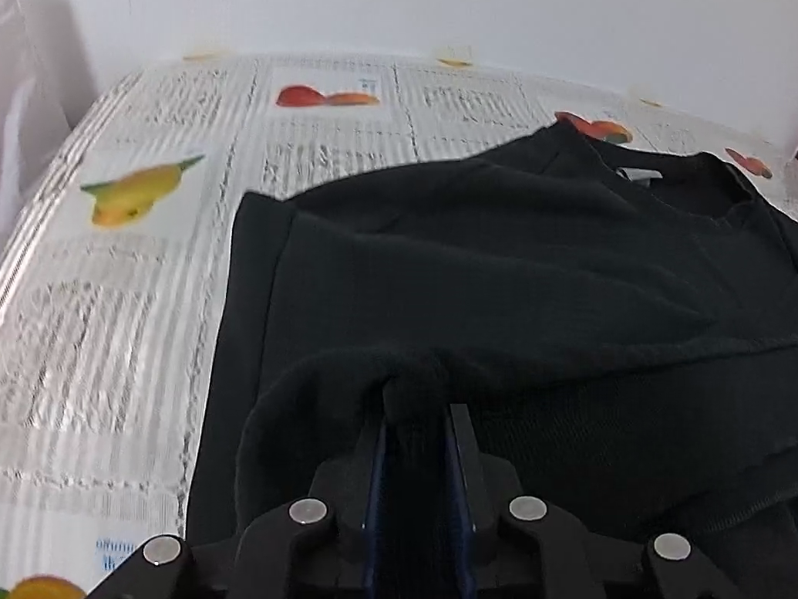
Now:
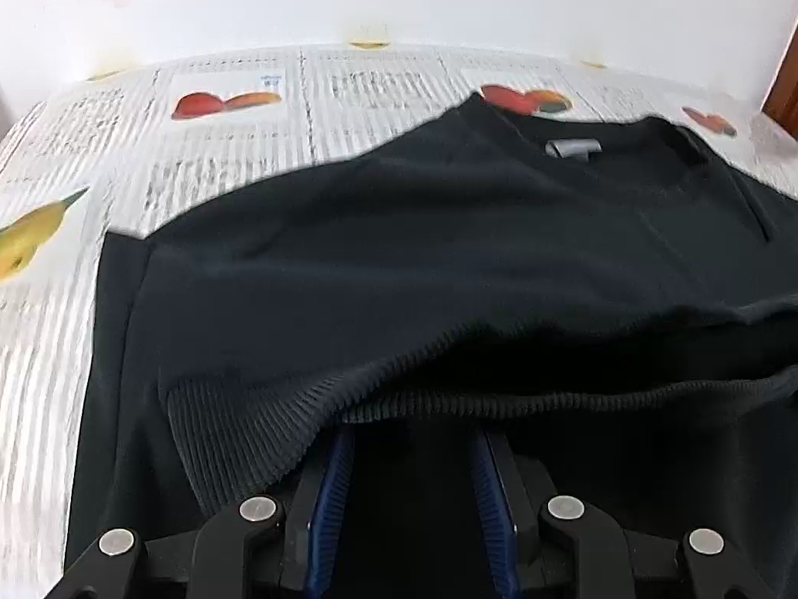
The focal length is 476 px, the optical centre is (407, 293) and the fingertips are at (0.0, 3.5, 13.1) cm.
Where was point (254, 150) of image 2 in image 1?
[362, 144]
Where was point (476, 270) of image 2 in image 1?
[572, 265]
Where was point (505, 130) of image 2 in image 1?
[588, 152]
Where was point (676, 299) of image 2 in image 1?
[726, 313]
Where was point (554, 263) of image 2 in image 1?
[631, 267]
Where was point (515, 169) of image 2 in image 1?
[595, 186]
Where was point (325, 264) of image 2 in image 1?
[451, 245]
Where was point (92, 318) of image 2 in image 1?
[223, 271]
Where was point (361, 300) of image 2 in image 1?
[487, 277]
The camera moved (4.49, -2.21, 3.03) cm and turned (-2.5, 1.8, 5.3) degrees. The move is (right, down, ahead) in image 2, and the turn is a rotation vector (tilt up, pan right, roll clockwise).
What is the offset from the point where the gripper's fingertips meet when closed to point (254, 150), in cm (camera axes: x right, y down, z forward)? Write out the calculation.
In image 1: (362, 144)
Lens distortion: too large to triangulate
Depth ≈ 27.6 cm
Right of the camera ≈ -9.6 cm
Down from the camera ≈ -8.9 cm
Offset = (right, down, depth) - fingertips = (-9.6, -8.9, 27.6) - (0.0, 3.5, 13.1) = (-9.6, -12.4, 14.5) cm
Is that point where the fingertips would close? no
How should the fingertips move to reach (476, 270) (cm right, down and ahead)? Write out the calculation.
In image 1: (572, 265)
Lens distortion: too large to triangulate
Depth ≈ 20.2 cm
Right of the camera = (x - centre x) · depth / focal length = (476 - 407) · 20.2 / 476 = 2.9 cm
Down from the camera = (y - centre y) · depth / focal length = (270 - 293) · 20.2 / 476 = -1.0 cm
Offset = (right, down, depth) - fingertips = (2.9, -1.0, 20.2) - (0.0, 3.5, 13.1) = (2.9, -4.5, 7.1) cm
Is that point where the fingertips would close? no
